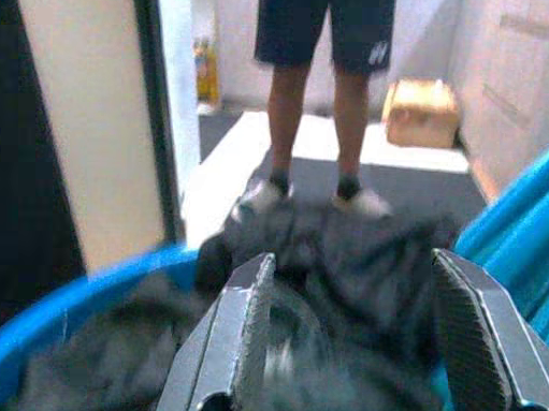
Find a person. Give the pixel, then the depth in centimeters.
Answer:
(336, 21), 116.4 centimeters

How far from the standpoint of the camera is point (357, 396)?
0.738ft

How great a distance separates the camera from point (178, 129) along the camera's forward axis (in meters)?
1.17

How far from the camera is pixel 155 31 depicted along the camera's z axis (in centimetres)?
99.0

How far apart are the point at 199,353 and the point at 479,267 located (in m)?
0.06

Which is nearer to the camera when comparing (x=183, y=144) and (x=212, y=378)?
(x=212, y=378)

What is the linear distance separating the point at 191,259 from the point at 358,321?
0.454 feet

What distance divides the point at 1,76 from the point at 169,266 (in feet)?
0.54

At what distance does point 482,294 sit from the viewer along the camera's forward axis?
3.23 inches

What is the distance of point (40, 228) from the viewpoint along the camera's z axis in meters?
0.33

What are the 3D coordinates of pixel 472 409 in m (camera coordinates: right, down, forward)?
(0.036, 0.037, 0.077)

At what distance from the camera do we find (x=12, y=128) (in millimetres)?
301

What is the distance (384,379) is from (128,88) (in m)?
0.89

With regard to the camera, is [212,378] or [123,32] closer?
[212,378]

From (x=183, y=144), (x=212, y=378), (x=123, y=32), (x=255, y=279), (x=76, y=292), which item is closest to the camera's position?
(x=212, y=378)

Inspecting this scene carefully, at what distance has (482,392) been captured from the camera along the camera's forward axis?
0.240 feet

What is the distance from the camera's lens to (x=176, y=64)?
3.671ft

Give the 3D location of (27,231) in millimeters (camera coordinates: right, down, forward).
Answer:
(-177, 19, 322)
